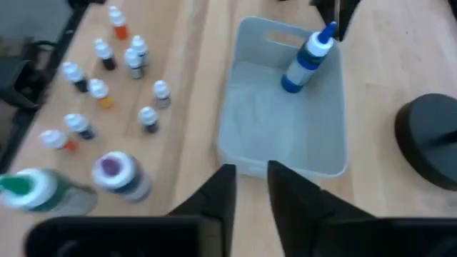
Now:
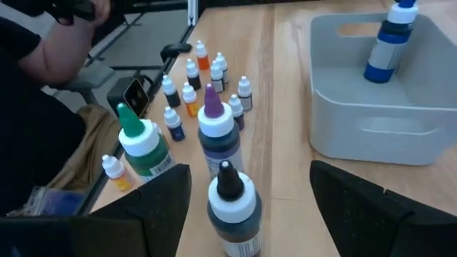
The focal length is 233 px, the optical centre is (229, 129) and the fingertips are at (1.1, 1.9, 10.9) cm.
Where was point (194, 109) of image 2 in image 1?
[106, 103]
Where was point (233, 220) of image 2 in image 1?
out of view
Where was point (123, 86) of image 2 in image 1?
[10, 74]
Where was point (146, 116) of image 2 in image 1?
[46, 101]
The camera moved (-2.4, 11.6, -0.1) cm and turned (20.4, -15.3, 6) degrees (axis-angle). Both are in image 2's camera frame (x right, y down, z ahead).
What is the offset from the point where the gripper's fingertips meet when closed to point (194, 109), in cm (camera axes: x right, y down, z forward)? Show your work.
Match in image 1: (106, 103)
Lens distortion: small
Without the rotation = (106, 103) rotated by (-20.4, 15.3, -6) degrees = (177, 195)
Disparity in y = 195 - 109 = 86 px
Pixels from centre = 195 - 129 = 66 px
Depth = (focal length × move down - pixels from centre × move ahead) / disparity = (233 × 11.6 - 66 × (-0.1)) / 86 = (2702.8 - (-6.6)) / 86 = 2709.4 / 86 = 31.5 cm
Right of the camera = (x - centre x) × depth / focal length = (194 - 229) × 31.5 / 233 = -4.7 cm
Down from the camera = (y - centre y) × depth / focal length = (109 - 129) × 31.5 / 233 = -2.7 cm
Offset = (right, down, depth) - fingertips = (-4.7, -2.7, 31.5) - (1.1, 1.9, 10.9) = (-5.8, -4.6, 20.6) cm
Would the fingertips close on that exact spot? no
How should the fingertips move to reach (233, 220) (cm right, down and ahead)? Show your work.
Match in image 1: out of view, so can't triangulate
Depth ≈ 13.4 cm
Right of the camera = (x - centre x) × depth / focal length = (233 - 229) × 13.4 / 233 = 0.2 cm
Down from the camera = (y - centre y) × depth / focal length = (220 - 129) × 13.4 / 233 = 5.2 cm
Offset = (right, down, depth) - fingertips = (0.2, 5.2, 13.4) - (1.1, 1.9, 10.9) = (-0.9, 3.3, 2.5) cm
Would the fingertips close on that exact spot? no
